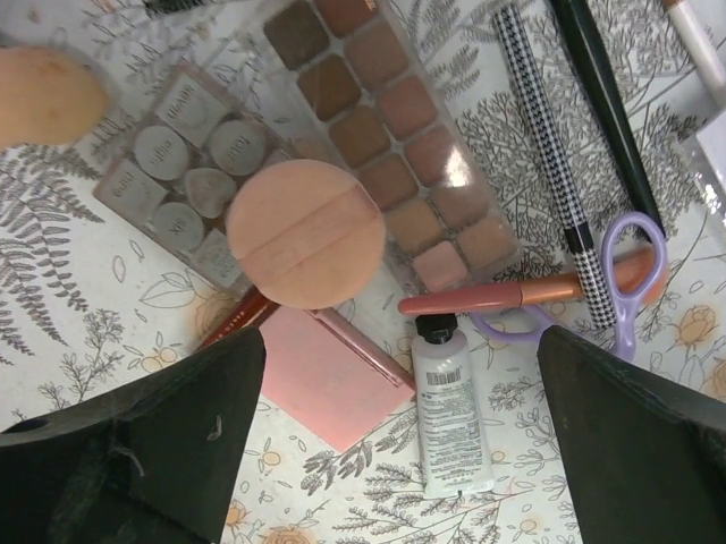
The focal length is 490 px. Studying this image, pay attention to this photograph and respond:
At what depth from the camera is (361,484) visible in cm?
26.3

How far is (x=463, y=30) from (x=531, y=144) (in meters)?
0.05

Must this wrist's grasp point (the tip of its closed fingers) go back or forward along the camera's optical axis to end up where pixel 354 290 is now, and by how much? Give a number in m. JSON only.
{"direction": "forward", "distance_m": 0.047}

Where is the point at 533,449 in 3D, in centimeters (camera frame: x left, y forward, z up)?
(-8.9, 24.8, -9.3)

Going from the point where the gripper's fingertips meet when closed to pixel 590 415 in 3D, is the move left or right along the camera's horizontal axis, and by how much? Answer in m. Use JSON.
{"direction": "right", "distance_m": 0.039}

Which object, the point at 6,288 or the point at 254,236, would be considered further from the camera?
the point at 6,288

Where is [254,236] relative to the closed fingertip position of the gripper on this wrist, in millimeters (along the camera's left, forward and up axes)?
(52, 40, 33)

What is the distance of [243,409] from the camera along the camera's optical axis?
13.2 cm

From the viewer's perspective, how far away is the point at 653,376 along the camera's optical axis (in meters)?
0.10

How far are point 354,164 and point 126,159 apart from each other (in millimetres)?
86

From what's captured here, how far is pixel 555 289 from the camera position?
199mm

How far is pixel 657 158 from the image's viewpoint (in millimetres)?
190

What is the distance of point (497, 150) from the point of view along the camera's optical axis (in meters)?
0.19

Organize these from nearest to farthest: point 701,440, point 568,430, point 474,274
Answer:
1. point 701,440
2. point 568,430
3. point 474,274

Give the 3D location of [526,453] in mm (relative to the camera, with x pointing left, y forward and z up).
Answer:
(-86, 250, -96)

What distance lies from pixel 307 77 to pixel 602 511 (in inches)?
6.53

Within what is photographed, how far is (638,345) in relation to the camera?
0.730ft

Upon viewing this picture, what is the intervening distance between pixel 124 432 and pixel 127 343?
0.18 meters

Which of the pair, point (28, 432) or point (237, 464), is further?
point (237, 464)

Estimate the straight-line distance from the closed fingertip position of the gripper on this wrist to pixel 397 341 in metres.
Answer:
0.08

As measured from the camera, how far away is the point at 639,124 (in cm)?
18.6

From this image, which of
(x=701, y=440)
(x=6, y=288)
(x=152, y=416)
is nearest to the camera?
(x=701, y=440)

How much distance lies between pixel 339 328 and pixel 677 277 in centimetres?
15.3

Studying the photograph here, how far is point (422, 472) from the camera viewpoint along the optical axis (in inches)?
10.17

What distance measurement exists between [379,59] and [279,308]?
0.355 feet

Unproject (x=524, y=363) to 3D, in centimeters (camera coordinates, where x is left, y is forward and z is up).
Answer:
(-7.8, 23.0, -4.4)
